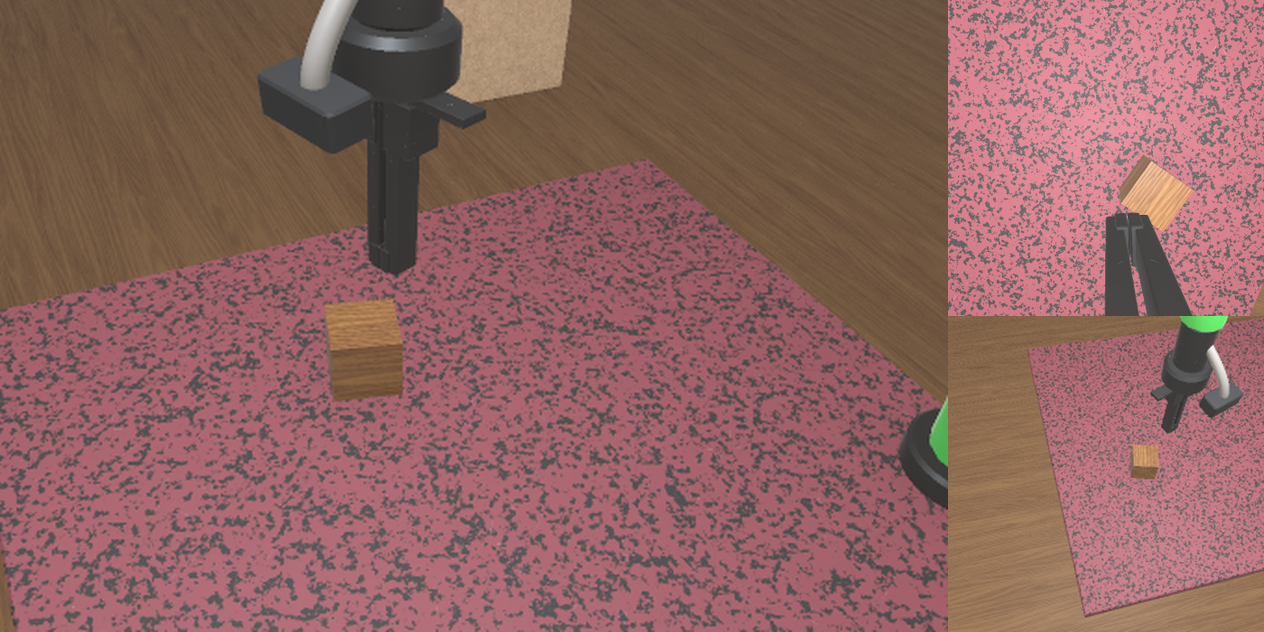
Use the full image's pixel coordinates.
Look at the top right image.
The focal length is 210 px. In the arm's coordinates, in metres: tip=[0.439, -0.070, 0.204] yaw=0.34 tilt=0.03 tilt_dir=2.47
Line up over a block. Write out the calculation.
Block: pixel (1154, 192)
Spot straight below the gripper: (1118, 179)
Gap right in the image ≈ 0.032 m
Gap up in the image ≈ -0.002 m
Image right, in the arm's axes = (cos(yaw), sin(yaw)) = (cos(0.34), sin(0.34)) = (0.943, 0.333)
Image up, in the arm's axes = (-sin(yaw), cos(yaw)) = (-0.333, 0.943)
Move = gap right × image right + gap up × image up = 0.032 × (0.943, 0.333) + (-0.002) × (-0.333, 0.943) = (0.031, 0.009) m
Goal = tip + move = (0.439, -0.070) + (0.031, 0.009) = (0.470, -0.061) m
Distance to move = √(0.031² + 0.009²) = 0.032 m
Lined up already (within 0.02 m)? 0.032 ≥ 0.02, so no
